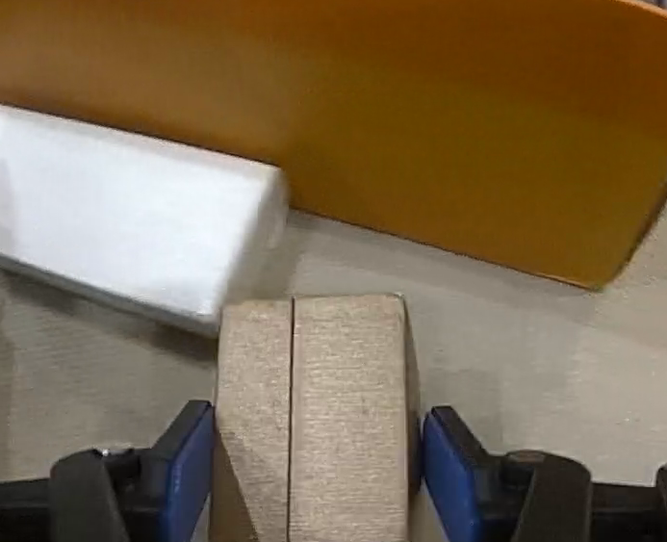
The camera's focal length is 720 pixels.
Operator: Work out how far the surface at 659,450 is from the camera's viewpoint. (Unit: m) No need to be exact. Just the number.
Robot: 0.22
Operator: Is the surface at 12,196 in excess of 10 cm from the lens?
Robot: yes
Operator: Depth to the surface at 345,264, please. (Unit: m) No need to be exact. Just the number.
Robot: 0.25
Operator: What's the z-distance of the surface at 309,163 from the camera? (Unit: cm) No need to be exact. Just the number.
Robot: 23
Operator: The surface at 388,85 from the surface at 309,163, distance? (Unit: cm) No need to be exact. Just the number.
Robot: 5
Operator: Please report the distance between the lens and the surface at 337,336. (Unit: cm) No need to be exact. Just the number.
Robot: 13
